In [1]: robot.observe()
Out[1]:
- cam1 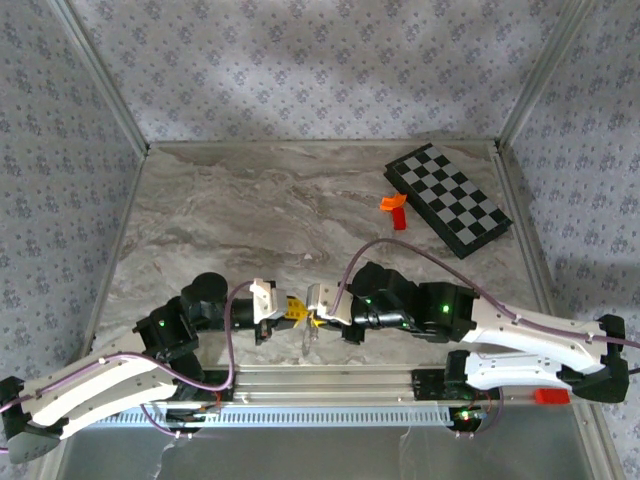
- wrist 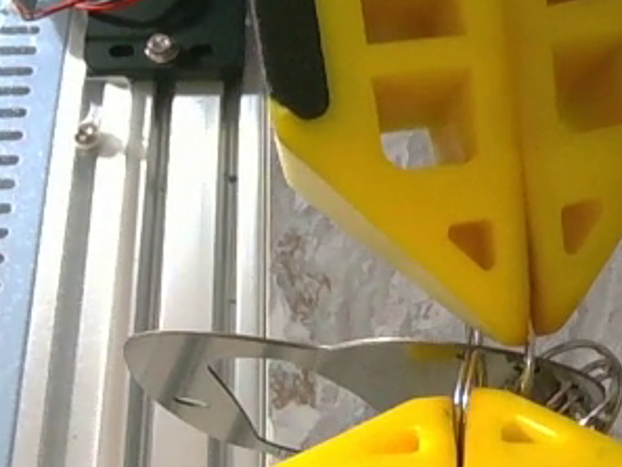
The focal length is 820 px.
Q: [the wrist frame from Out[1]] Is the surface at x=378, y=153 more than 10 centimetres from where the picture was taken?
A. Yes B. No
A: B
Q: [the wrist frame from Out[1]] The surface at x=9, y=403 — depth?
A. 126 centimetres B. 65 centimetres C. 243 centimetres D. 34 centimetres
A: D
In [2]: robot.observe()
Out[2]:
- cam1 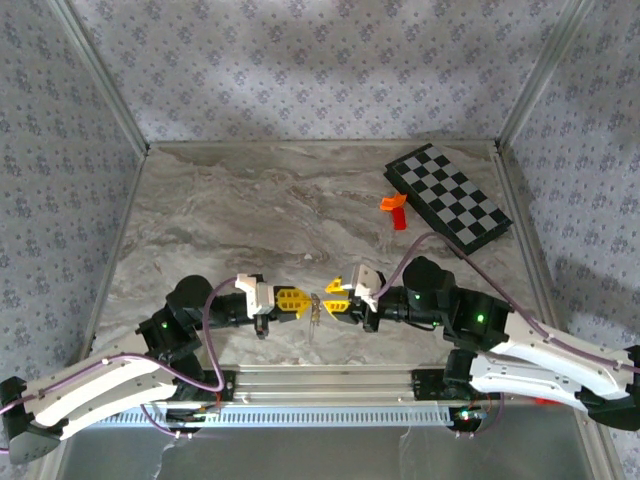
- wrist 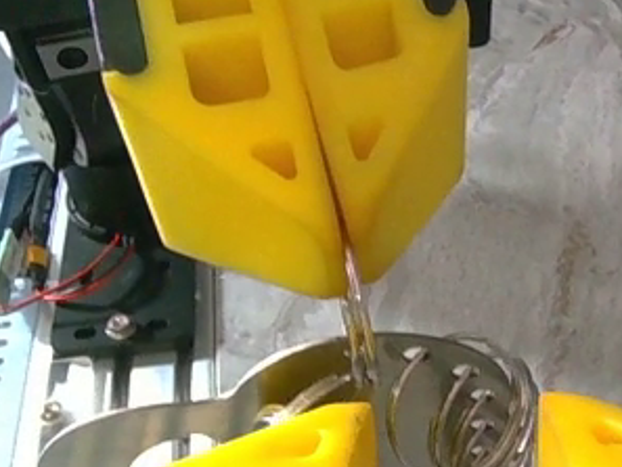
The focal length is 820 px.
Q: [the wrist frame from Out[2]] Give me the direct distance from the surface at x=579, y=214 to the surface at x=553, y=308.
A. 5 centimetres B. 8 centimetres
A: B
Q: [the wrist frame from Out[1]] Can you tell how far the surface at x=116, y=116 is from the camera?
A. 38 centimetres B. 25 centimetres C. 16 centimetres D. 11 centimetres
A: A
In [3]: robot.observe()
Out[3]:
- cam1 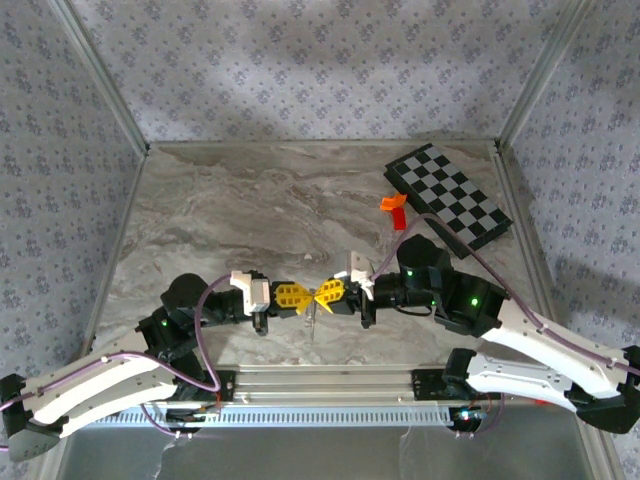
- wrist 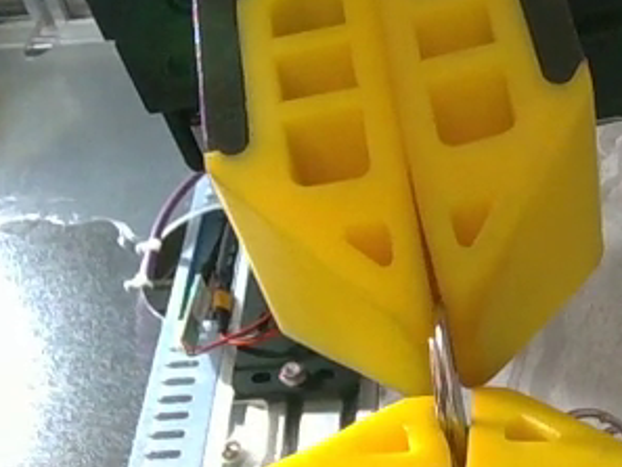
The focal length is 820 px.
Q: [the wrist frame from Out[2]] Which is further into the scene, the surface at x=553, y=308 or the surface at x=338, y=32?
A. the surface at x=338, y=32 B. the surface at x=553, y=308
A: B
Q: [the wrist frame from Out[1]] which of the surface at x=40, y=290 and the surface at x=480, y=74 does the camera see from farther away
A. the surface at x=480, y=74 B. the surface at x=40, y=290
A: B
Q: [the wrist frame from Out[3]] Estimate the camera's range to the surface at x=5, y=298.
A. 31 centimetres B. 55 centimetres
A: B
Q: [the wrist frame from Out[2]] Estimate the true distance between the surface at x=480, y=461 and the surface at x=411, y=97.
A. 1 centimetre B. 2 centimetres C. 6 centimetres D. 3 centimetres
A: C
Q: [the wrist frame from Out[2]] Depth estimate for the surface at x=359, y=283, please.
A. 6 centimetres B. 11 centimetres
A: B
